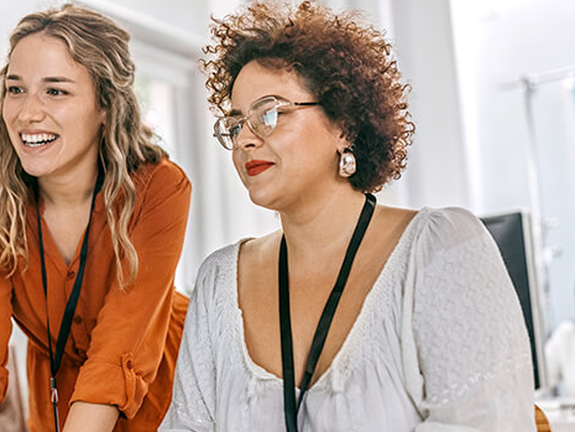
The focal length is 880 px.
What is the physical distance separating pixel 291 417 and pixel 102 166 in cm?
77

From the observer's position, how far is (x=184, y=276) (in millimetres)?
4822

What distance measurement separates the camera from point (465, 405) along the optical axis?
116 cm

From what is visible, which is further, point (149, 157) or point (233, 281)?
point (149, 157)

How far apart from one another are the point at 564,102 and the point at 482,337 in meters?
5.09

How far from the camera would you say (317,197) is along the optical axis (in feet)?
4.73

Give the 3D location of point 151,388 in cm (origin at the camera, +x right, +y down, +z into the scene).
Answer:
(-27, 34, 173)

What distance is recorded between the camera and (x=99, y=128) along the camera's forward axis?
1.77m

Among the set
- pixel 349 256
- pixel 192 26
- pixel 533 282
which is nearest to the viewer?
pixel 349 256

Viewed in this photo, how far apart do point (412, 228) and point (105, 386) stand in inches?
22.8

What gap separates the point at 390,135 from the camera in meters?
1.53

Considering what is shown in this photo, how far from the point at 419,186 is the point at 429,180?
0.09 meters

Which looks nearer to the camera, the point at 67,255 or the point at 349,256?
the point at 349,256

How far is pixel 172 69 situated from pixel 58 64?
328 centimetres

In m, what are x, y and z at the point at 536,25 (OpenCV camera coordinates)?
(1.72, -1.31, 6.16)

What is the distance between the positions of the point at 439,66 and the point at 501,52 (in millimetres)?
674

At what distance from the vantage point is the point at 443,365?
1.20 m

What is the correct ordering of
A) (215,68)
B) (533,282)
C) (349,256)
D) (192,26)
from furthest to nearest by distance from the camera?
(192,26) → (533,282) → (215,68) → (349,256)

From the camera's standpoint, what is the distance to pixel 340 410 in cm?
123

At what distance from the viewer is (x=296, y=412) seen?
1254 mm

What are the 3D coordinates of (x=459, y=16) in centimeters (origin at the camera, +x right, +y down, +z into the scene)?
(120, -139, 619)

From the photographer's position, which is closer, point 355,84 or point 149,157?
point 355,84

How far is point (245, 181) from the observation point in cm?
145
